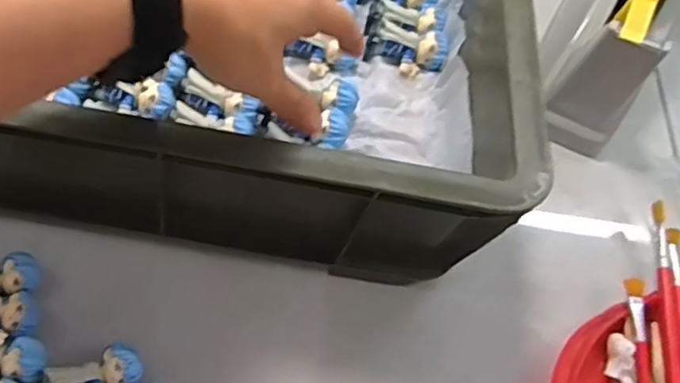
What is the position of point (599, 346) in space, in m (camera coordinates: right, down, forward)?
(0.168, 0.105, 0.435)

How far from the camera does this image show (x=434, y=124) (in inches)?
18.38

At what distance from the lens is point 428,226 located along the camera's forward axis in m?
0.393

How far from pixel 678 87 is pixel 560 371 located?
311mm

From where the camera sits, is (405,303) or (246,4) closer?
(246,4)

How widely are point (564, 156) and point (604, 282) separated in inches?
4.47

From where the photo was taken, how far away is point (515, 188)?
1.116 ft

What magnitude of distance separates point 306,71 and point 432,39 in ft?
0.323

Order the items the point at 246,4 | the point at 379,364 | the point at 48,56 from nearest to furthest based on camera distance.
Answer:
the point at 48,56, the point at 246,4, the point at 379,364

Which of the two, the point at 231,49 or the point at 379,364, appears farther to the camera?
the point at 379,364

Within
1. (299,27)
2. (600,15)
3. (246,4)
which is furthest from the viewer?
(600,15)

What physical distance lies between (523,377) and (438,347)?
0.056 meters

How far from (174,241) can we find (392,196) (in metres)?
0.160

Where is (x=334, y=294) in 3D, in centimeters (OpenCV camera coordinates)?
(-0.6, 7.2, 42.2)

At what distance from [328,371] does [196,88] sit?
215mm

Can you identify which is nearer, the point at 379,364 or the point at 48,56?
the point at 48,56

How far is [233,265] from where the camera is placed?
406 mm

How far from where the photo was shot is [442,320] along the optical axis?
17.05 inches

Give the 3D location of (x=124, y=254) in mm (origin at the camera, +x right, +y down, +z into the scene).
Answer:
(-150, 43, 394)

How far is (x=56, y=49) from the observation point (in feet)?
0.659

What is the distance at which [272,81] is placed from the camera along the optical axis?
0.288 meters

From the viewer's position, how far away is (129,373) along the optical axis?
33.7cm

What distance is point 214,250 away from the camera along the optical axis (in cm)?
40.7
